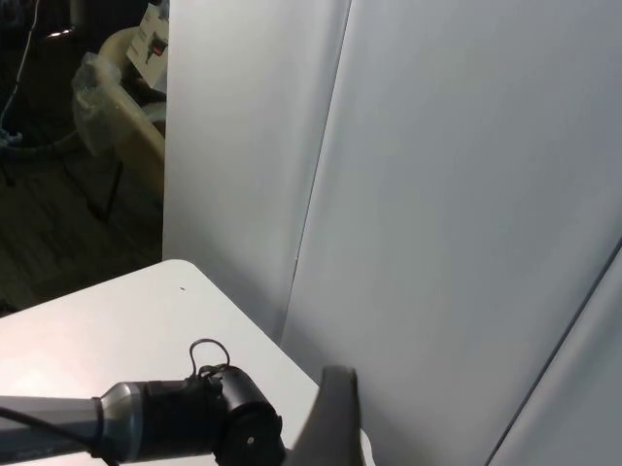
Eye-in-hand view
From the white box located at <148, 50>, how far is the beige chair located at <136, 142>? about 12.7 inches
